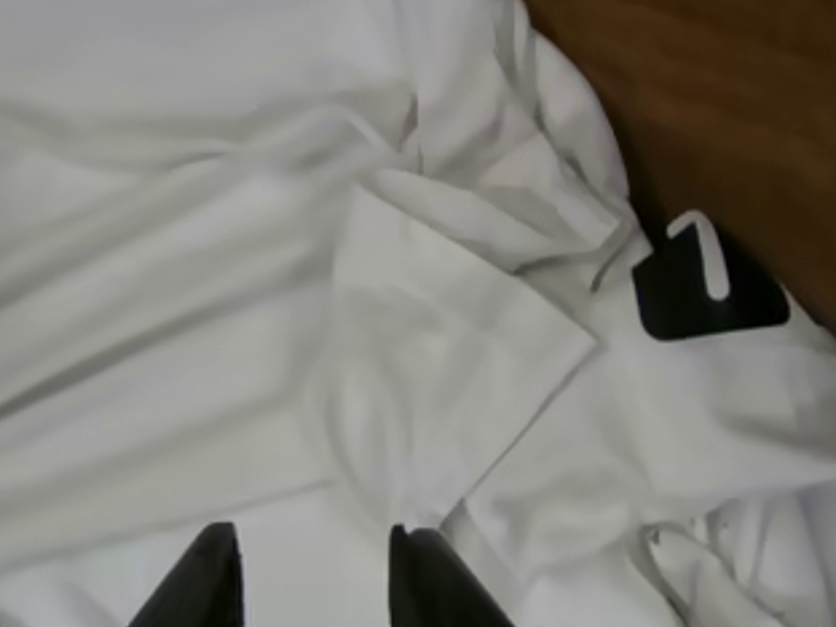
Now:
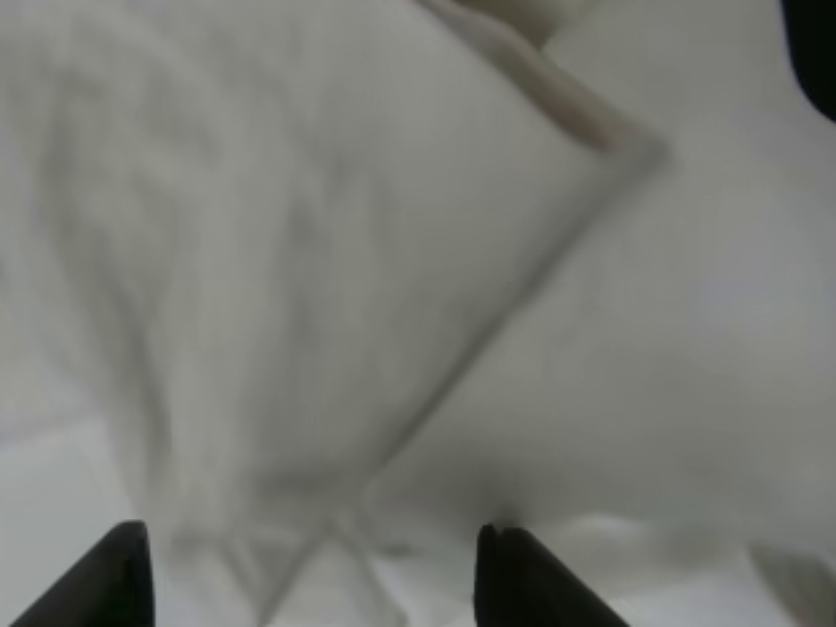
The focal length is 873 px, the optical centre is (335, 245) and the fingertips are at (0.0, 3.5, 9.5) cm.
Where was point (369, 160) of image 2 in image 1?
[511, 336]
